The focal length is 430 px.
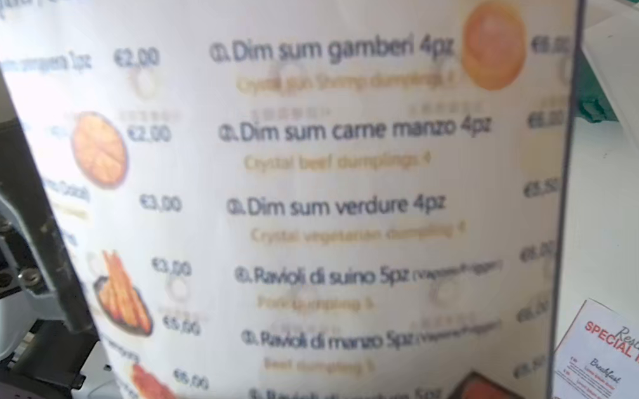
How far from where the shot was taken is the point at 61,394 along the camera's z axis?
0.46 meters

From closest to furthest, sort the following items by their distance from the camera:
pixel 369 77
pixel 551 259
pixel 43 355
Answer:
pixel 369 77 → pixel 551 259 → pixel 43 355

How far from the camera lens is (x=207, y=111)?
0.212ft

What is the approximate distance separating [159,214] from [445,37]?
0.05 m

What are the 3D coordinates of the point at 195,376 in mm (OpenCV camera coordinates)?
(-24, 32, 86)

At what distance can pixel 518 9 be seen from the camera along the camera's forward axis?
61mm

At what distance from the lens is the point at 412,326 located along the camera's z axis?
75 millimetres

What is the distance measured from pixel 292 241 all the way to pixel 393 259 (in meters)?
0.02

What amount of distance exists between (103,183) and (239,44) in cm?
3.6

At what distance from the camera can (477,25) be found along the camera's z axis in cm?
5.9

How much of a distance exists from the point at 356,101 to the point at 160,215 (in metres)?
0.04

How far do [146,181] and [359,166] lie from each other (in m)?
0.04

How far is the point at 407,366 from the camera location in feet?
0.26

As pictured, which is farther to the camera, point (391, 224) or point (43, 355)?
point (43, 355)

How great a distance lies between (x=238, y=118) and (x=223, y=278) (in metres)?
0.03

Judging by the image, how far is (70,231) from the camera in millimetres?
91

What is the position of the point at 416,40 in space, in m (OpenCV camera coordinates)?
(0.014, -0.021, 0.058)

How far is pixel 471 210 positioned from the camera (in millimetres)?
70

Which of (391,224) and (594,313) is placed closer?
(391,224)

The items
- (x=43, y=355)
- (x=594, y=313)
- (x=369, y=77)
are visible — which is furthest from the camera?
(x=43, y=355)

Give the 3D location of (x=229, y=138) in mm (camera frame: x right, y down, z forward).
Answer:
(-13, -9, 65)

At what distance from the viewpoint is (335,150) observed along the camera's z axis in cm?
6.4

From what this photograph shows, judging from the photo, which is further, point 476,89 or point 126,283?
point 126,283
